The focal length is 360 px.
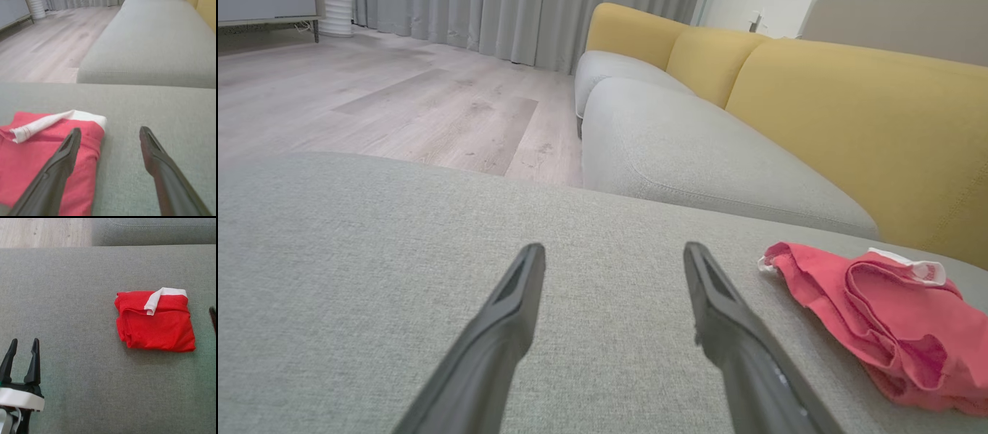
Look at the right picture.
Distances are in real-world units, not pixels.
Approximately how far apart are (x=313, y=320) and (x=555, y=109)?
2132 mm

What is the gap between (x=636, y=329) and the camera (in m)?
0.221

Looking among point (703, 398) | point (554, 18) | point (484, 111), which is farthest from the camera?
point (554, 18)

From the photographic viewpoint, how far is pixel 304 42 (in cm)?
221.6

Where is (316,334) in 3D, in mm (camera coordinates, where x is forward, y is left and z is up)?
(175, 144, -59)

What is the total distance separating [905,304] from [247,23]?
2.647 metres

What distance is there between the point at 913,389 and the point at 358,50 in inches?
119.76

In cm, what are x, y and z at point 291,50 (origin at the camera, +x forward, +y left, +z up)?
(197.5, 175.4, 94.1)

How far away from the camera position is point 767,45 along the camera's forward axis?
141.3 centimetres

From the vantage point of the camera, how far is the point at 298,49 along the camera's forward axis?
2038mm

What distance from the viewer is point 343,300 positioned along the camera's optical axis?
0.198m

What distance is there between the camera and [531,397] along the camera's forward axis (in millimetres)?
171

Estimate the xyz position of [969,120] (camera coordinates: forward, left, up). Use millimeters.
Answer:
(616, -679, 180)

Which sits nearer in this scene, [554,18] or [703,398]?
[703,398]

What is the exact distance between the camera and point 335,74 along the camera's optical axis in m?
1.761

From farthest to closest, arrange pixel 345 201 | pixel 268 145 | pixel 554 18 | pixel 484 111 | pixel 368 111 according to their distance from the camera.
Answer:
pixel 554 18
pixel 484 111
pixel 368 111
pixel 268 145
pixel 345 201

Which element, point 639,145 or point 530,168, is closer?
point 639,145

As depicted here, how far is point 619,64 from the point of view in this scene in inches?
76.44

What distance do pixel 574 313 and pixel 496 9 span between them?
3.634 m

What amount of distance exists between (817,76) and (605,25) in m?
1.887

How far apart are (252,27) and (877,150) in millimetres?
3260

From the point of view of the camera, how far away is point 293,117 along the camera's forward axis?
1247 millimetres

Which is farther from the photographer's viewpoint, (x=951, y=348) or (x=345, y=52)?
(x=345, y=52)
